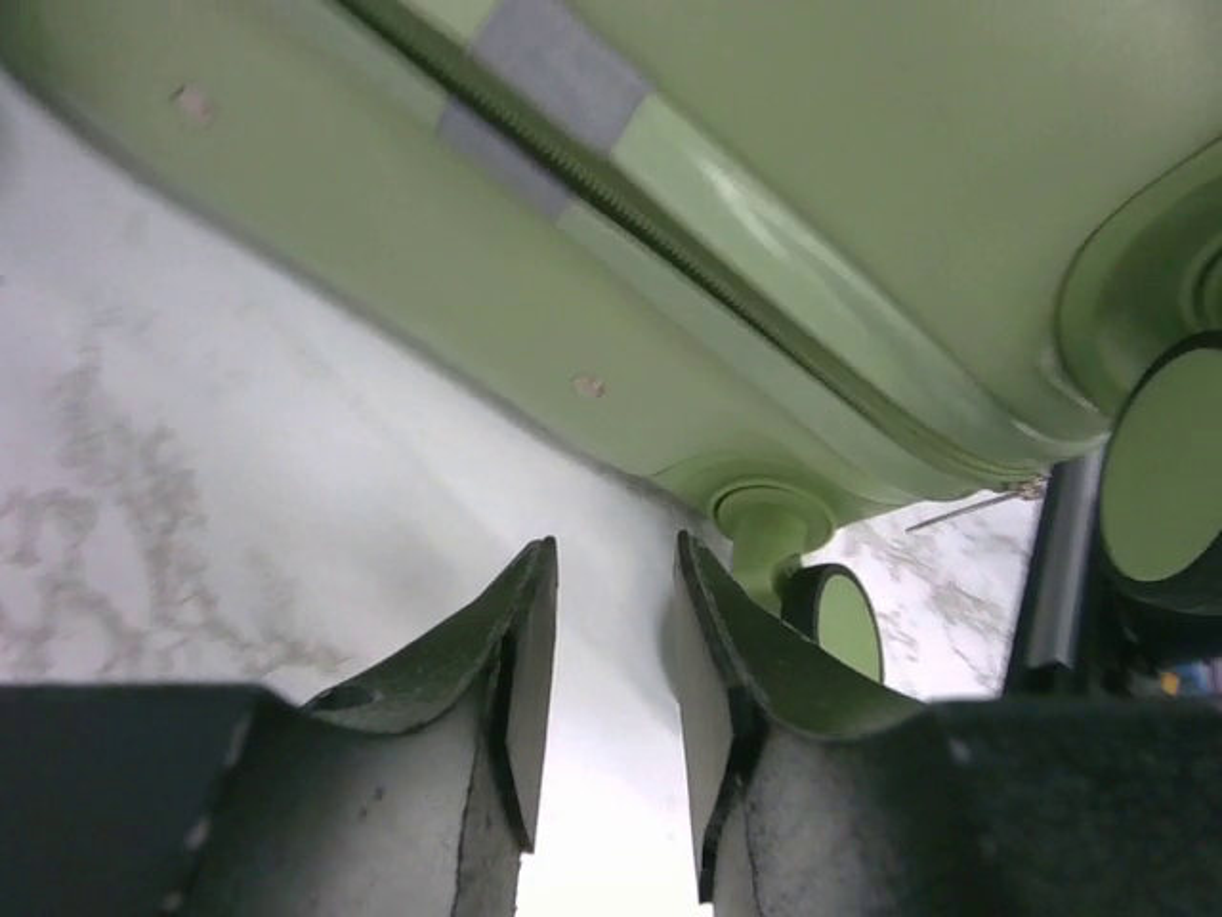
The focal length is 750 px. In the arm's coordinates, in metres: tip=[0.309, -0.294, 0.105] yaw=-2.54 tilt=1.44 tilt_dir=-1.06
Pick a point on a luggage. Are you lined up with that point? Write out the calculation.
Luggage: at (821, 262)
Where the gripper would land if it went straight down: (446, 663)
Offset right in the image ≈ 0.028 m
Offset up in the image ≈ 0.061 m
Image right, in the arm's axes = (cos(yaw), sin(yaw)) = (cos(-2.54), sin(-2.54)) = (-0.824, -0.566)
Image up, in the arm's axes = (-sin(yaw), cos(yaw)) = (0.566, -0.824)
Move = offset right × image right + offset up × image up = 0.028 × (-0.824, -0.566) + 0.061 × (0.566, -0.824) = (0.011, -0.066) m
Goal = tip + move = (0.309, -0.294) + (0.011, -0.066) = (0.320, -0.360) m
Length of the move = √(0.011² + (-0.066)²) = 0.067 m
Lined up (within 0.02 m)? 0.067 ≥ 0.02, so no
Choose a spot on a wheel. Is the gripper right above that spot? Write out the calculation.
Wheel: at (825, 602)
Where the gripper would land if it went straight down: (446, 663)
Offset right in the image ≈ 0.100 m
Offset up in the image ≈ 0.021 m
Image right, in the arm's axes = (cos(yaw), sin(yaw)) = (cos(-2.54), sin(-2.54)) = (-0.824, -0.566)
Image up, in the arm's axes = (-sin(yaw), cos(yaw)) = (0.566, -0.824)
Move = offset right × image right + offset up × image up = 0.100 × (-0.824, -0.566) + 0.021 × (0.566, -0.824) = (-0.071, -0.074) m
Goal = tip + move = (0.309, -0.294) + (-0.071, -0.074) = (0.238, -0.368) m
Length of the move = √((-0.071)² + (-0.074)²) = 0.103 m
Lined up (within 0.02 m)? 0.103 ≥ 0.02, so no
